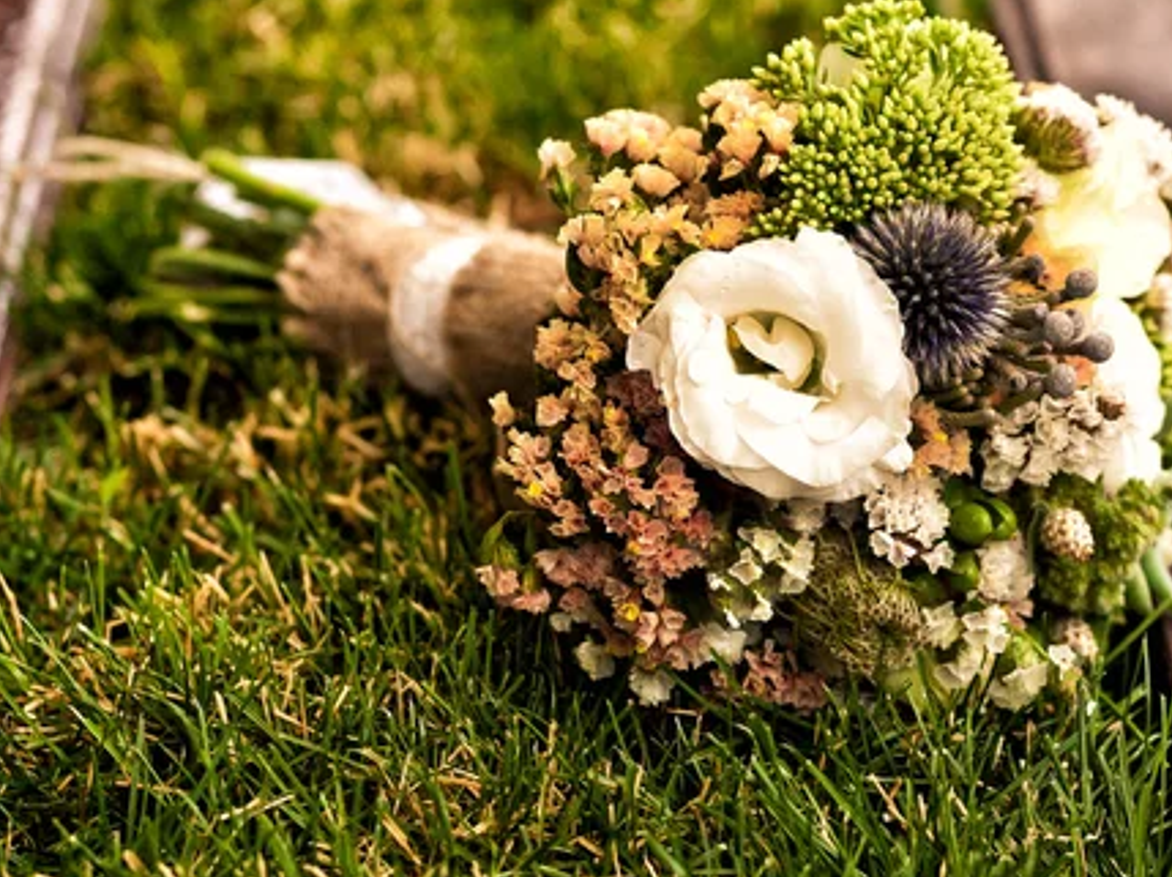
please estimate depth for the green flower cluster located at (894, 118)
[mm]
674
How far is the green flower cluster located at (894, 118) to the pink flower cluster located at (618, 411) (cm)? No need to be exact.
10
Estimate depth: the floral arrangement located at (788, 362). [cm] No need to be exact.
66
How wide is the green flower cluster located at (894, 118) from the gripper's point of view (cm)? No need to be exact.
7
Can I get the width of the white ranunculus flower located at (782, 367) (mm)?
71
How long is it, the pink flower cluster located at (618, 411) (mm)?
136
